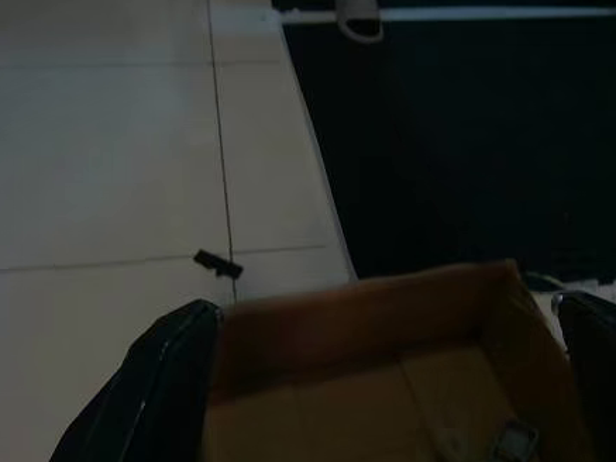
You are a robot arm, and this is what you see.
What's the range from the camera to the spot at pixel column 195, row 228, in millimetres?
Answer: Looks like 961 millimetres.
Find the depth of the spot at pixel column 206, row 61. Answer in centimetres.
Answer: The spot at pixel column 206, row 61 sits about 125.5 centimetres away.
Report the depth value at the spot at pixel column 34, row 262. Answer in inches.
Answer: Depth: 35.2 inches.
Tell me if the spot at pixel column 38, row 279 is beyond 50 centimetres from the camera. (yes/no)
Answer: yes
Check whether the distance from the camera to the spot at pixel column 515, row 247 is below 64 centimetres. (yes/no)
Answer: no
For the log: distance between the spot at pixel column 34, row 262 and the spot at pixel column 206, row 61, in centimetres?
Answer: Around 58.4 centimetres, point to point.
